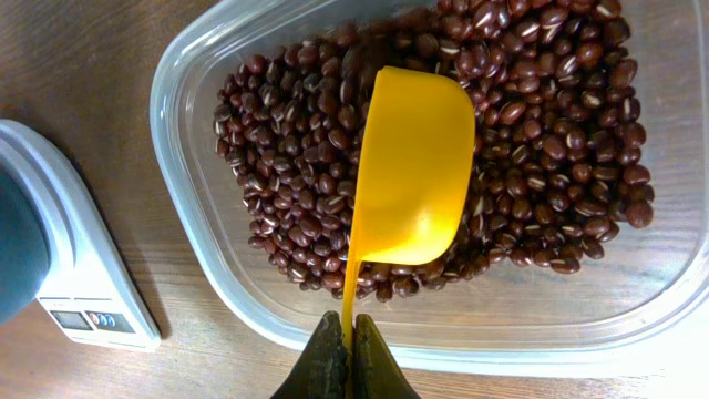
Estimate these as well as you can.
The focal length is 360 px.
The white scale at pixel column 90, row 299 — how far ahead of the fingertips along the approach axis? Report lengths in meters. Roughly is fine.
0.18 m along the approach axis.
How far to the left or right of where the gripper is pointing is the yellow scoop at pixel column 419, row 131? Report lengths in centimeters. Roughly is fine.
Estimate: 2 cm to the right.
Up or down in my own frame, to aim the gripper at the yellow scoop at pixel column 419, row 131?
Go up.
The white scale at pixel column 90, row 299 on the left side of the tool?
Yes.
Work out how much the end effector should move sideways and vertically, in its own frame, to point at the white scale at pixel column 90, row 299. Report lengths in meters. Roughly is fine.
You'd move 0.23 m to the left and 0.14 m down.
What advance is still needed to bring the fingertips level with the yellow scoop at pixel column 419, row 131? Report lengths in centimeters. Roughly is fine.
2 cm forward.
